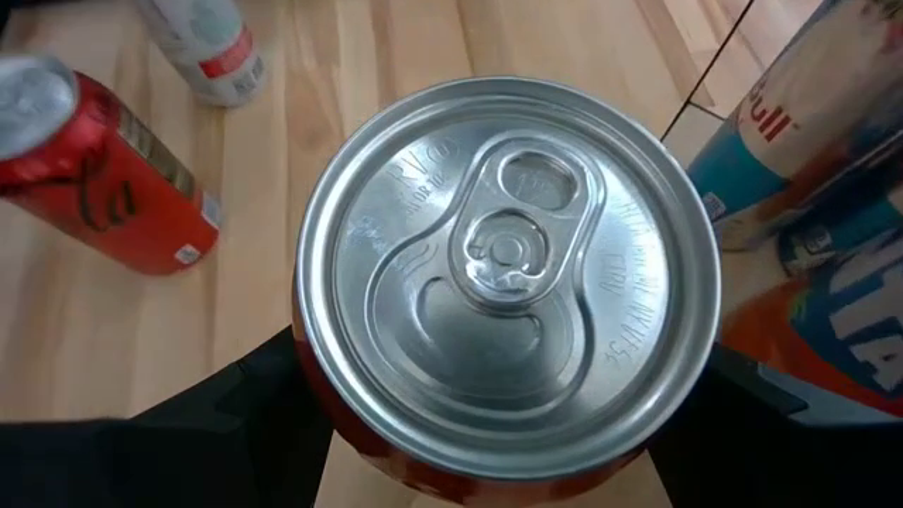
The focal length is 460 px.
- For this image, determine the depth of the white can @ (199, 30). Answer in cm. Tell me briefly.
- Somewhere near 27.8 cm.
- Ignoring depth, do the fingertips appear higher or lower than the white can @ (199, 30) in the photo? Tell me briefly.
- In the photo, the fingertips appear lower than the white can @ (199, 30).
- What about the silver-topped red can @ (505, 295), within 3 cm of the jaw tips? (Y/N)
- N
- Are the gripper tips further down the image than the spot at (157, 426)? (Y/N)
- N.
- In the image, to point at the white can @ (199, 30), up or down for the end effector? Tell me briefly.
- Head up to aim at the white can @ (199, 30).
